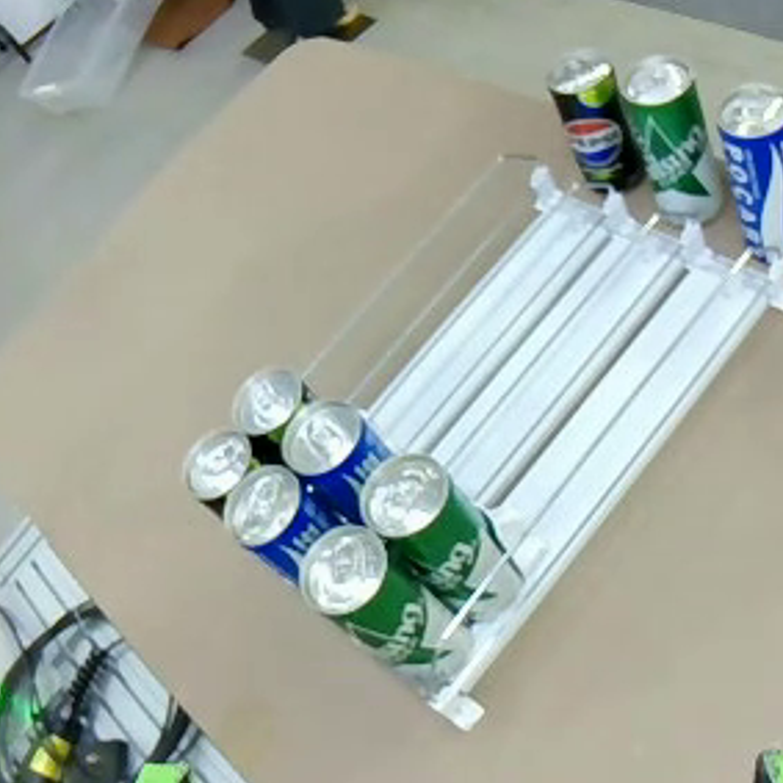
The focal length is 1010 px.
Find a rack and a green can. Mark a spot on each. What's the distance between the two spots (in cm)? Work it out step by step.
Rack: pixel (549, 363), depth ≈ 72.9 cm
Green can: pixel (352, 585), depth ≈ 52.6 cm
Difference across the image ≈ 17.8 cm
Depth difference = 72.9 − 52.6 = 20.3 cm
Straight-line distance = √(difference across the image² + depth difference²) = √(17.8² + 20.3²) = 27.0 cm
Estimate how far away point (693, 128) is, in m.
0.675
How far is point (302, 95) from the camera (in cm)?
104.0
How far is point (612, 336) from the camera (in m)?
0.723
